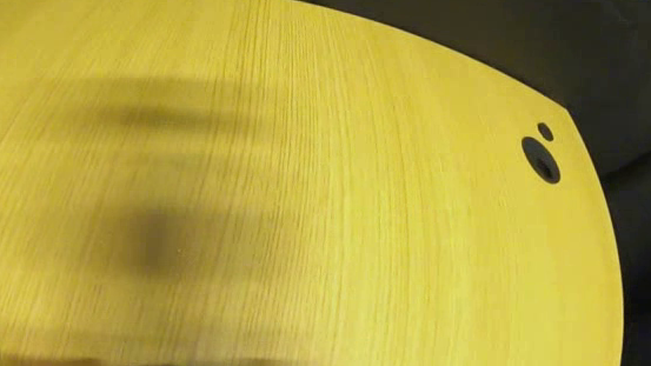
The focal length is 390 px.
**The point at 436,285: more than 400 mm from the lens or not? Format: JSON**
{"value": false}

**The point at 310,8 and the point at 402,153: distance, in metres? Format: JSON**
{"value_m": 0.175}

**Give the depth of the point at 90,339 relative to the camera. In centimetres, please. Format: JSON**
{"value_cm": 12.2}

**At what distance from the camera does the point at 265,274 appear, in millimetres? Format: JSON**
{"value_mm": 166}

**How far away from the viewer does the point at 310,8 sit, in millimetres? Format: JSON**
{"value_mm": 313}

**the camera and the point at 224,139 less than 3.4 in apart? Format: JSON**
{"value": false}

